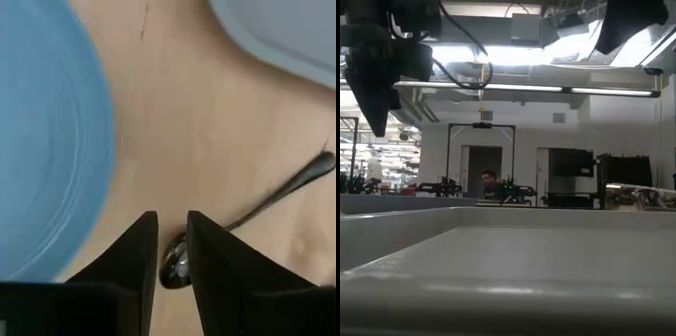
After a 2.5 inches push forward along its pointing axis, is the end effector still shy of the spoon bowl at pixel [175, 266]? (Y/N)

Y

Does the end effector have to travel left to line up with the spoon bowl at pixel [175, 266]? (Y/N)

N

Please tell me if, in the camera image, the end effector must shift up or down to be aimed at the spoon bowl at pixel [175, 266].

down

